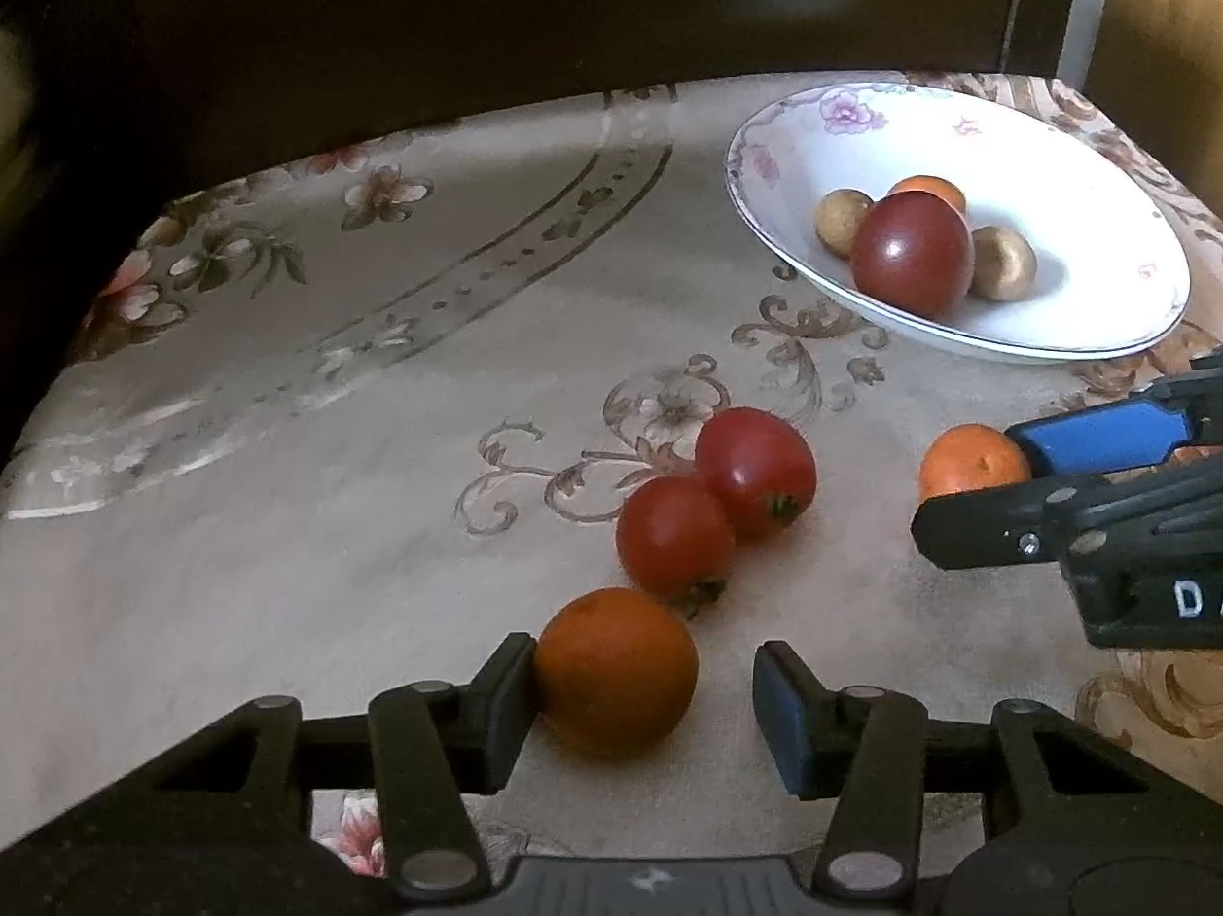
**Suppose the planner mirrors the frame horizontally. Which side, left or right, holds the patterned cloth @ x=354, y=419? Answer in JSON.**
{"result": "right"}

**If the camera swivels sideways, in which direction, left or right, is the patterned cloth @ x=354, y=419 lost before it is ever centred? Answer in JSON.**
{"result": "right"}

